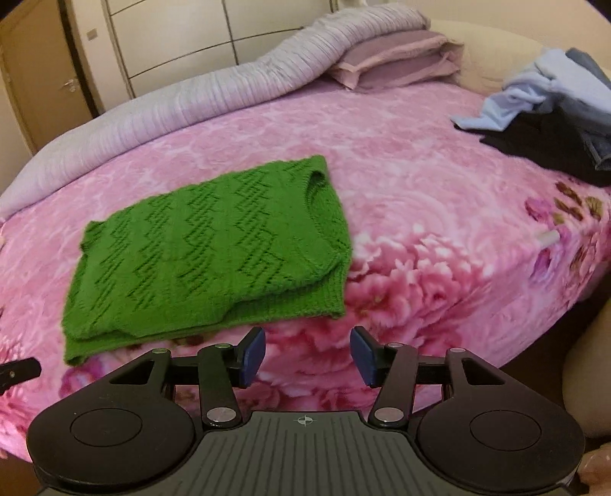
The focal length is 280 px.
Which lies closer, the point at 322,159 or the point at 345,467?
the point at 345,467

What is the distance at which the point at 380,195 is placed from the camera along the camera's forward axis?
1.189 feet

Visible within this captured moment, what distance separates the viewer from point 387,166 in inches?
16.52

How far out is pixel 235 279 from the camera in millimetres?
256

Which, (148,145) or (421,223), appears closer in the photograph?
(421,223)

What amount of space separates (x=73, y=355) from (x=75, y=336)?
23 millimetres

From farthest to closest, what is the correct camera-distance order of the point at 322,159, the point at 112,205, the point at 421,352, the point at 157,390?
1. the point at 112,205
2. the point at 322,159
3. the point at 421,352
4. the point at 157,390

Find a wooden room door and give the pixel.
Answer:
(46, 84)

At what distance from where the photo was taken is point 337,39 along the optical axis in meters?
0.696

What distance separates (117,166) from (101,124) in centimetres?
34.3

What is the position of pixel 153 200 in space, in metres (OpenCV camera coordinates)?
(-0.233, -0.100, 0.388)

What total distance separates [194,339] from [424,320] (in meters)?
0.226

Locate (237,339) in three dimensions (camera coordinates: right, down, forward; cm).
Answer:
(-6.1, 6.8, 24.9)

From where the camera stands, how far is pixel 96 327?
0.798 ft

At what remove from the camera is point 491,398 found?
0.056 meters

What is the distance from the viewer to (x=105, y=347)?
0.795ft

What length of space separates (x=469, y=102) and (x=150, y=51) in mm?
2154

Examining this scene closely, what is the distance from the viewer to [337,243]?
28.6 cm
